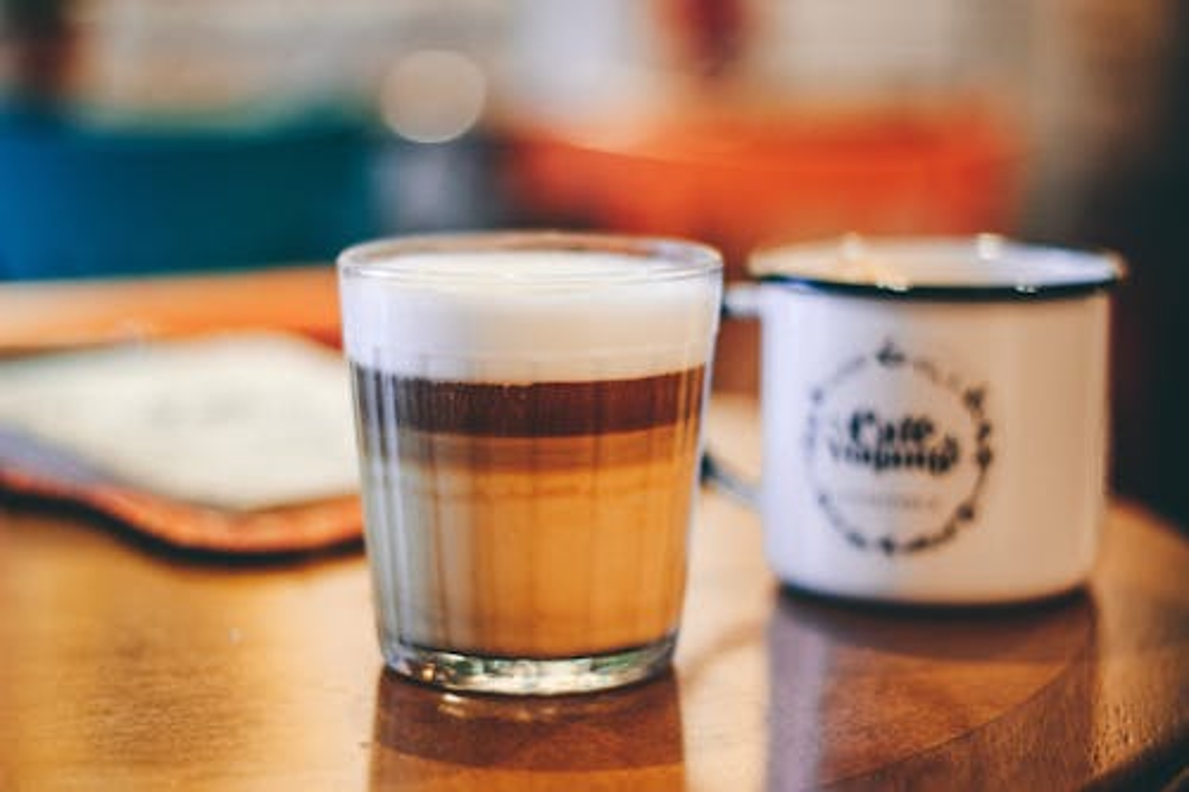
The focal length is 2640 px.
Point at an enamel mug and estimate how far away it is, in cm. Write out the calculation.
Location: (933, 417)
Endpoints: (881, 241), (985, 602)
Size in pixels = √((985 − 881)² + (602 − 241)²) = 376 px
Physical size ≈ 8.2 cm
Distance from the camera = focal length × physical size ÷ size in pixels = 2640 × 8.2 ÷ 376 = 57.6 cm
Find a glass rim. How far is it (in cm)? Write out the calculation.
Location: (545, 239)
Endpoints: (341, 253), (721, 258)
Size in pixels = √((721 − 341)² + (258 − 253)²) = 380 px
Physical size ≈ 8.1 cm
Distance from the camera = focal length × physical size ÷ size in pixels = 2640 × 8.1 ÷ 380 = 56.3 cm
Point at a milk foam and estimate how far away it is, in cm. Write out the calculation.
Location: (526, 317)
Endpoints: (345, 312), (716, 317)
Size in pixels = √((716 − 345)² + (317 − 312)²) = 371 px
Physical size ≈ 7.3 cm
Distance from the camera = focal length × physical size ÷ size in pixels = 2640 × 7.3 ÷ 371 = 51.9 cm
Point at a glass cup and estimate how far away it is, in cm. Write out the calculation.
Location: (529, 448)
Endpoints: (524, 690), (533, 234)
Size in pixels = √((533 − 524)² + (690 − 234)²) = 456 px
Physical size ≈ 9.1 cm
Distance from the camera = focal length × physical size ÷ size in pixels = 2640 × 9.1 ÷ 456 = 52.7 cm
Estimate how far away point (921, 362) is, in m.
0.571
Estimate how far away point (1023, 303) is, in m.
0.570
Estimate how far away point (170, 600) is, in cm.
59.3
